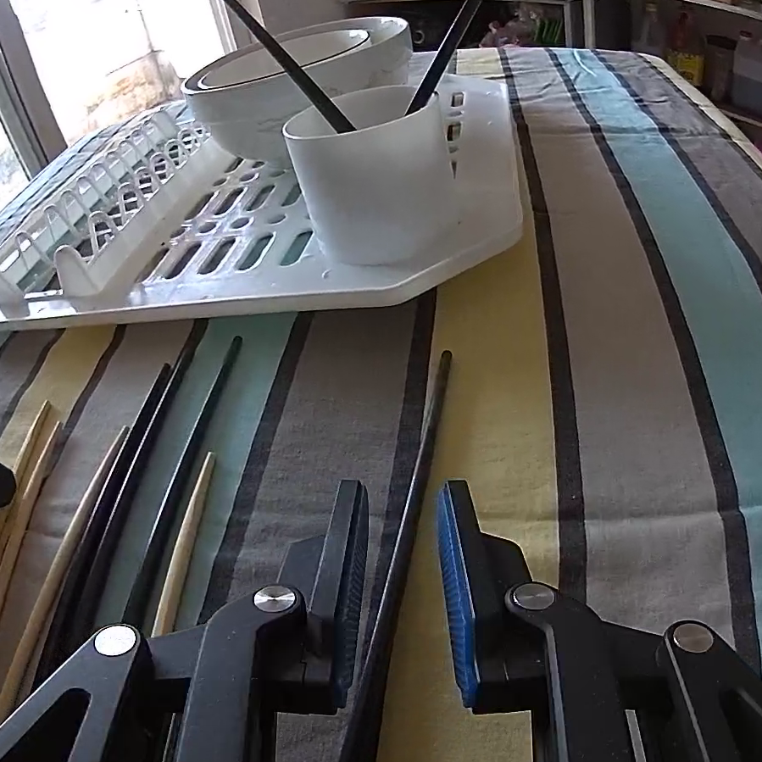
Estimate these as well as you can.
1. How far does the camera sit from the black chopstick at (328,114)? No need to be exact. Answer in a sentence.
Measured from the camera, the black chopstick at (328,114) is 22 cm away.
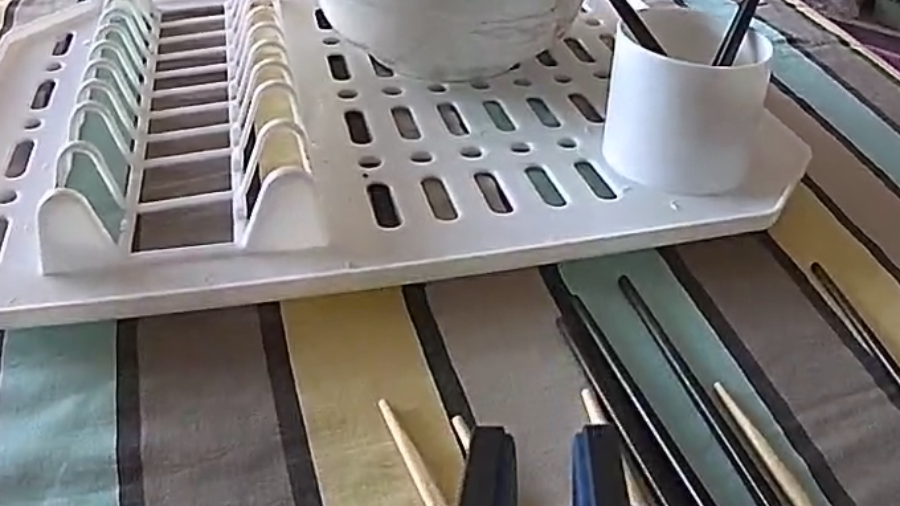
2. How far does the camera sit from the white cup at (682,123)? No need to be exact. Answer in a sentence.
Measured from the camera, the white cup at (682,123) is 33 cm away.
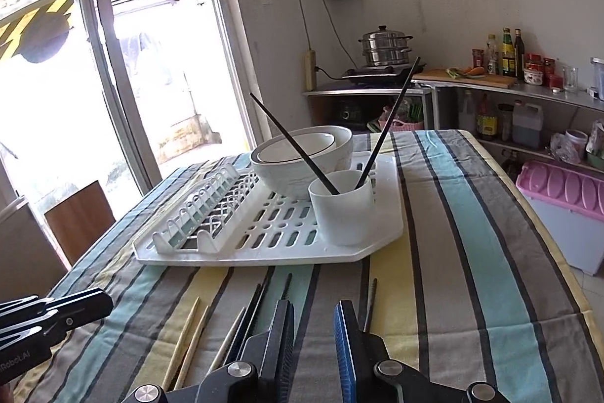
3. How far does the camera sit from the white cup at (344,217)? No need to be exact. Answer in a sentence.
Measured from the camera, the white cup at (344,217) is 31 cm away.
